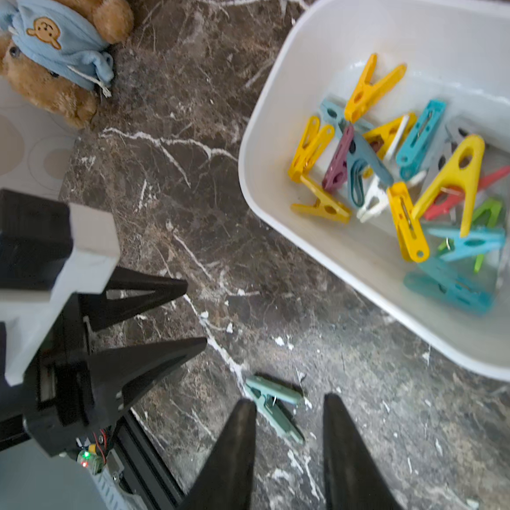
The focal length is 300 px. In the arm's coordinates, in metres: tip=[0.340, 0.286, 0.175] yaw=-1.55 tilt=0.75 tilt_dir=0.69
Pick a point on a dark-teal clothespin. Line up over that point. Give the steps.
Dark-teal clothespin: pixel (266, 391)
Going straight down, the gripper lands at: (390, 331)
Gap right in the picture ≈ -0.109 m
Gap up in the picture ≈ -0.059 m
Picture right, in the arm's axes = (cos(yaw), sin(yaw)) = (cos(-1.55), sin(-1.55)) = (0.021, -1.000)
Picture up, in the arm's axes = (-sin(yaw), cos(yaw)) = (1.000, 0.021)
Move = gap right · picture right + gap up · picture up = -0.109 · (0.021, -1.000) + (-0.059) · (1.000, 0.021) = (-0.061, 0.108) m
Goal = tip + move = (0.340, 0.286) + (-0.061, 0.108) = (0.279, 0.394) m
Length of the move = √((-0.061)² + 0.108²) = 0.124 m
Lined up before moving (within 0.02 m)? 0.124 ≥ 0.02, so no
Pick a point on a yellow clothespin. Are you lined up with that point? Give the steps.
Yellow clothespin: pixel (369, 93)
Going straight down, the gripper lands at: (390, 331)
Gap right in the picture ≈ -0.006 m
Gap up in the picture ≈ 0.175 m
Picture right, in the arm's axes = (cos(yaw), sin(yaw)) = (cos(-1.55), sin(-1.55)) = (0.021, -1.000)
Picture up, in the arm's axes = (-sin(yaw), cos(yaw)) = (1.000, 0.021)
Move = gap right · picture right + gap up · picture up = -0.006 · (0.021, -1.000) + 0.175 · (1.000, 0.021) = (0.175, 0.010) m
Goal = tip + move = (0.340, 0.286) + (0.175, 0.010) = (0.515, 0.296) m
Length of the move = √(0.175² + 0.010²) = 0.175 m
Lined up (within 0.02 m)? 0.175 ≥ 0.02, so no
